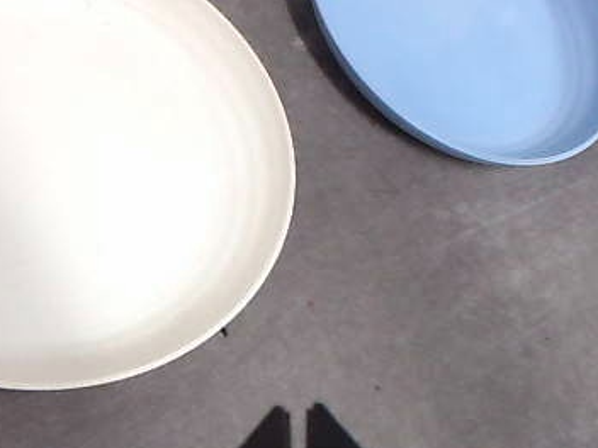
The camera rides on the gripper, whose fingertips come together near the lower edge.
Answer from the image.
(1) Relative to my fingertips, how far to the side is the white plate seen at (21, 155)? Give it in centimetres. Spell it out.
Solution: Twelve centimetres left
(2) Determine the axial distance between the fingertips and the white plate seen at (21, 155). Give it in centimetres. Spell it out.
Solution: Twenty-one centimetres
